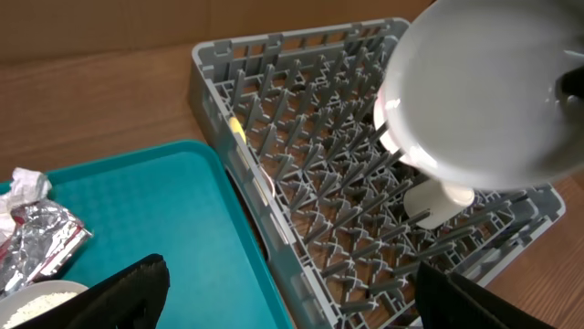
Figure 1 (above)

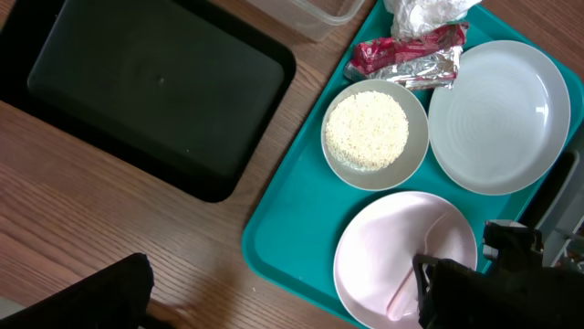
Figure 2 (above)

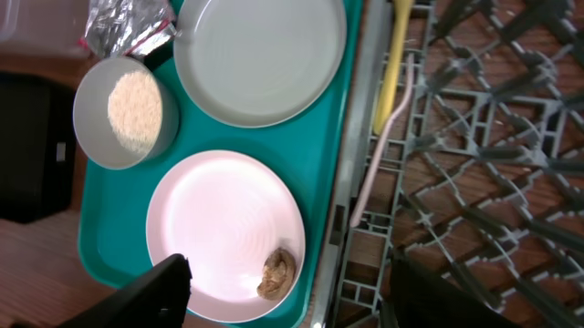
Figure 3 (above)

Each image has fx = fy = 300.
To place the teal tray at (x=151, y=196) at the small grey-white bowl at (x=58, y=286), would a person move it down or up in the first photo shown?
Down.
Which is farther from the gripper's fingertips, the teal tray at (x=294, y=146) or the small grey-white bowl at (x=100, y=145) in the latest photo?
The small grey-white bowl.
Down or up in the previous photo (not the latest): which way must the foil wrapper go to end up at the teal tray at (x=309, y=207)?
Down.
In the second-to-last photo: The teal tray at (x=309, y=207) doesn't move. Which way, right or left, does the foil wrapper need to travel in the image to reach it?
Left.
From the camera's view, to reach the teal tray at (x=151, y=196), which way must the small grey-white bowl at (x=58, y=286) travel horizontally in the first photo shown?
Right.
